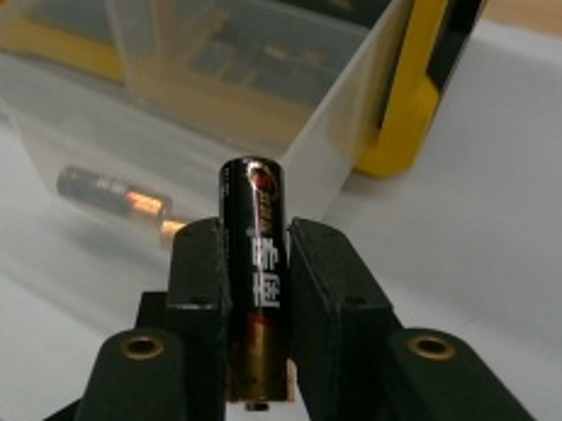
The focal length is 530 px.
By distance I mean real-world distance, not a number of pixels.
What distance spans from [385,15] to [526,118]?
0.164 m

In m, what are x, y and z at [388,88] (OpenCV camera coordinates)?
(0.043, -0.050, 0.226)

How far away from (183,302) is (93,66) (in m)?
0.177

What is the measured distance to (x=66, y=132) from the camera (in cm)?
15.1

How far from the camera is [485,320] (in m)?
0.221

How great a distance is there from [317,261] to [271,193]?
0.018 metres

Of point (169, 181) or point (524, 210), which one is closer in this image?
point (169, 181)

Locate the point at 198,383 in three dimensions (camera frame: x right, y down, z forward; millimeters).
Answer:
(-12, 25, 74)

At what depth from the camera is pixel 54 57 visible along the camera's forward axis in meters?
0.197

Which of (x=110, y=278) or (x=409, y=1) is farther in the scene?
(x=110, y=278)

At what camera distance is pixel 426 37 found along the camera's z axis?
20.2cm

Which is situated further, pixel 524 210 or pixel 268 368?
pixel 524 210

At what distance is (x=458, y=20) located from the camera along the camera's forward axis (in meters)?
0.256

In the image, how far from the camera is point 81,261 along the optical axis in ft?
0.746

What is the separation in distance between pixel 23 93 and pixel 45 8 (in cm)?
5.0

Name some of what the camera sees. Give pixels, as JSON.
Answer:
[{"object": "clear plastic pull-out drawer", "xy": [183, 98]}]

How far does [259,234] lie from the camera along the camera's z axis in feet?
0.314

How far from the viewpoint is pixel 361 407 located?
78 millimetres
